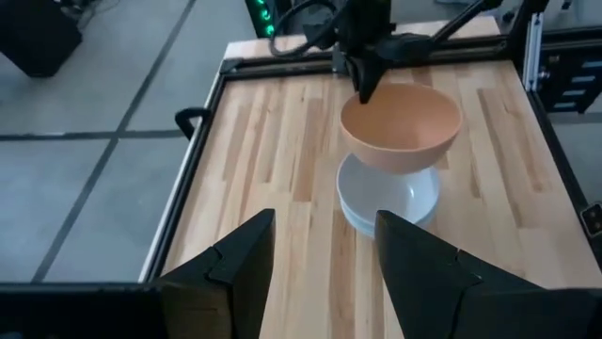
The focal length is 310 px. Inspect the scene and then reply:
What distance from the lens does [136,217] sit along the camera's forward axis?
5.730 feet

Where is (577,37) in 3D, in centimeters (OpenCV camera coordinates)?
(63.3, -31.2, 69.8)

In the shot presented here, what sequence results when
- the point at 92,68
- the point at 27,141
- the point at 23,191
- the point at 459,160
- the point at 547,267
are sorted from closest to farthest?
the point at 547,267
the point at 459,160
the point at 23,191
the point at 27,141
the point at 92,68

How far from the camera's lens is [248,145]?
0.717 metres

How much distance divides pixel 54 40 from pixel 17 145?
114.6 cm

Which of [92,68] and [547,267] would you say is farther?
[92,68]

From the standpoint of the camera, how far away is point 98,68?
9.102 feet

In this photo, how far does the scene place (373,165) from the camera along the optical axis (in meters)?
0.373

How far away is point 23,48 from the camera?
2593 mm

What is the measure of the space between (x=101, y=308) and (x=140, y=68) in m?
3.116

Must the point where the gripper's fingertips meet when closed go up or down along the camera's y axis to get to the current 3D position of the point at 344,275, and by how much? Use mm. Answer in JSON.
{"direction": "down", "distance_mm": 155}

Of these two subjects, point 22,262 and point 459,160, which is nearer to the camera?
point 459,160

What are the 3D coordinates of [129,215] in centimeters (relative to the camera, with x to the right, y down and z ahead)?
(-101.7, 25.1, 177.0)

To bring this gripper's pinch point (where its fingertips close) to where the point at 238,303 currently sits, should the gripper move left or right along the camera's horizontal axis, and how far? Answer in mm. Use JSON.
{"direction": "left", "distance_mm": 23}

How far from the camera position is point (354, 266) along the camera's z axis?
52.0 cm

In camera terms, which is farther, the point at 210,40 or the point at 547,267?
the point at 210,40

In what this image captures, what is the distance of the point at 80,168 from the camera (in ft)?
6.792

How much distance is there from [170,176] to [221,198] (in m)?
1.388

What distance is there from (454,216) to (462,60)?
0.427 metres

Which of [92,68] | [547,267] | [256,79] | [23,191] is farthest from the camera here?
[92,68]

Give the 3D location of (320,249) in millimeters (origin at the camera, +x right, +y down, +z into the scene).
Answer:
(31, 138, 546)

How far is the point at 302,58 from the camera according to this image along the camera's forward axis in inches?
33.17

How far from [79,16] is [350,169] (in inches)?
169.60

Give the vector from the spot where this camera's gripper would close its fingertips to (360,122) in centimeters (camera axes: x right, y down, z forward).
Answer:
(6.9, -8.7, 31.1)

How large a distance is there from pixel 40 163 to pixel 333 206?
251.7cm

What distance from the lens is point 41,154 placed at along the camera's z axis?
2219 mm

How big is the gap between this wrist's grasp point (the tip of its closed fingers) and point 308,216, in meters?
0.481
